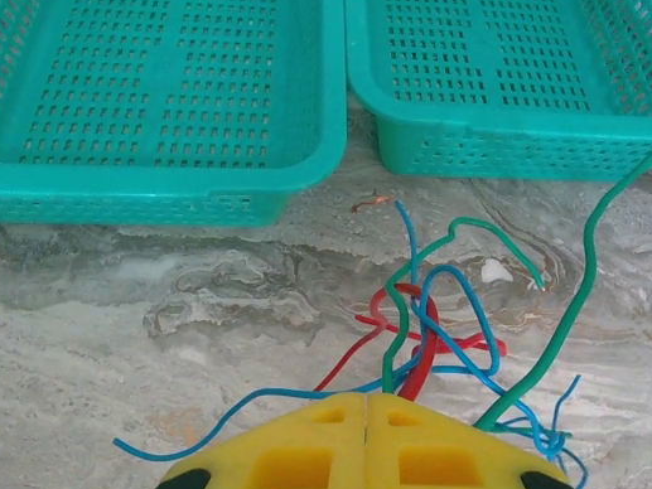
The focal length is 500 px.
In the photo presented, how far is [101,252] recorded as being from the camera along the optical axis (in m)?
0.323

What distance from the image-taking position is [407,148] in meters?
0.309

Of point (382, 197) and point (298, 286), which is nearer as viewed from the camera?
point (298, 286)

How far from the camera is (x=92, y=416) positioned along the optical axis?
0.279m

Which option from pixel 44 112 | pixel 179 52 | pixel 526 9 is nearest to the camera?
pixel 44 112

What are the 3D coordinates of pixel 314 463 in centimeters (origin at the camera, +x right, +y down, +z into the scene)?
(-0.2, 3.2, 7.2)

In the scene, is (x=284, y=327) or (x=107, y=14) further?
(x=107, y=14)

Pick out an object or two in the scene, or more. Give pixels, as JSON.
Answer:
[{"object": "tangled cables", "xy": [421, 335]}]

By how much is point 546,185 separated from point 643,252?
83 millimetres

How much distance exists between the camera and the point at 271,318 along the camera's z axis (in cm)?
30.9

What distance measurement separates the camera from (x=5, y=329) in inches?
11.77

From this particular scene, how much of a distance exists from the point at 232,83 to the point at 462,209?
202mm

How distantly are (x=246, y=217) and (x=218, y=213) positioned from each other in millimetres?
17

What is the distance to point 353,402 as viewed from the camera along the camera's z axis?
8.4cm

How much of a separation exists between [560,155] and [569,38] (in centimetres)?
19.1

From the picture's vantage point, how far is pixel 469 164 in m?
0.332

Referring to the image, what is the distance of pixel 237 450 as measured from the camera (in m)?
0.071

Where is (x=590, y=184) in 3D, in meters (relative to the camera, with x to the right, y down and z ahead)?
(0.203, -0.046, 0.366)
